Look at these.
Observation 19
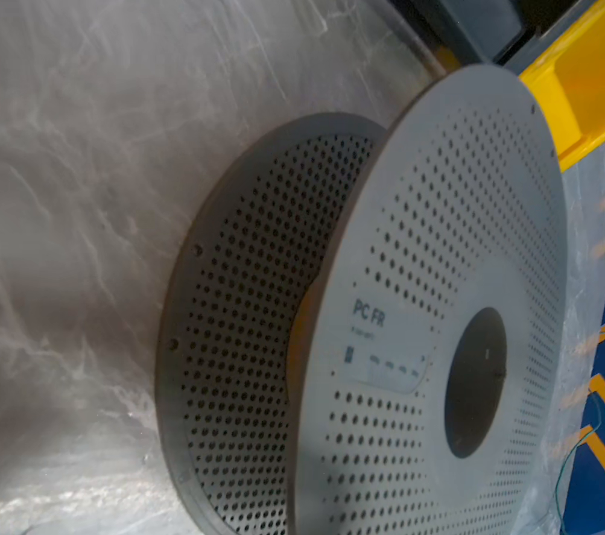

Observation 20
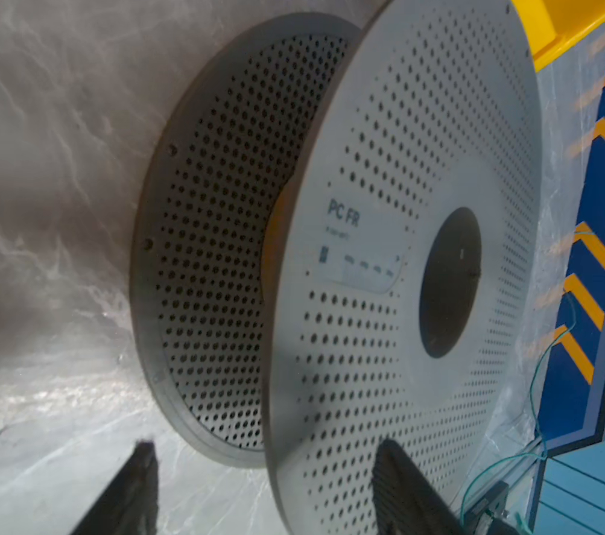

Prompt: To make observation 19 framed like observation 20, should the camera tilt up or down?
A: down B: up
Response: A

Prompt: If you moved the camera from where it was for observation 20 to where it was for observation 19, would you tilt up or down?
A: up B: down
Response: A

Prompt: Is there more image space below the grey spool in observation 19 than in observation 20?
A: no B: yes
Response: A

